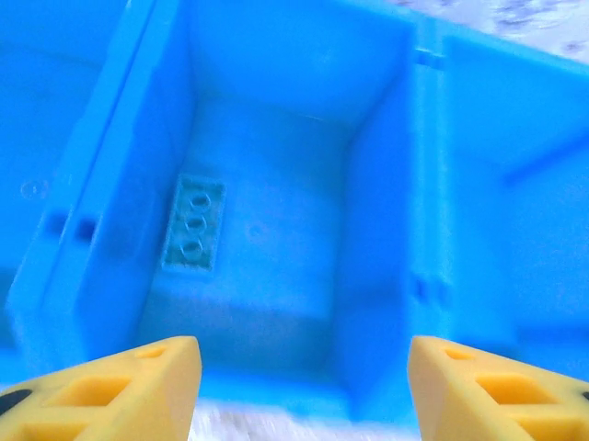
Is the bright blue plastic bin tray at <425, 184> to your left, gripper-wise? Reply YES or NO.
NO.
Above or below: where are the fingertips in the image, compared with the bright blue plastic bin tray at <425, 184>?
Below.
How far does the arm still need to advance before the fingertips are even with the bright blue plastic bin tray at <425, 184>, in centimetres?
10.2 cm.
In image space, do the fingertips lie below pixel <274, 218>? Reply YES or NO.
YES.
